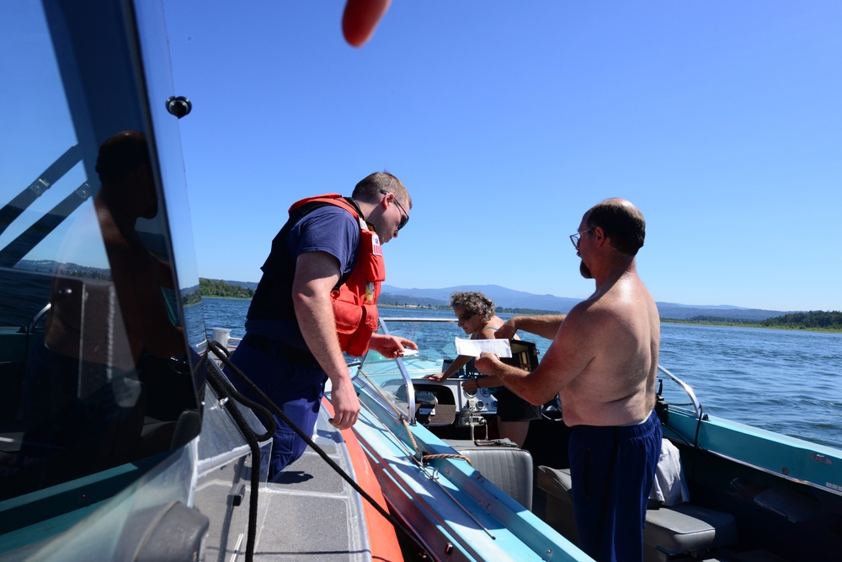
Q: What's the spatial distance between the orange life vest at (357, 284) and the seat cushion at (688, 528)?
A: Straight-line distance, the orange life vest at (357, 284) to the seat cushion at (688, 528): 1968 mm.
Q: nearer the camera? the seat cushion at (688, 528) or the orange life vest
A: Weighing the seat cushion at (688, 528) against the orange life vest for camera distance, the nearer is the orange life vest.
Q: distance camera the point at (23, 388)
A: The point at (23, 388) is at a depth of 961 mm.
Q: Estimate depth: the white paper document at (483, 346).
A: From where the picture was taken, the white paper document at (483, 346) is about 2708 mm away.
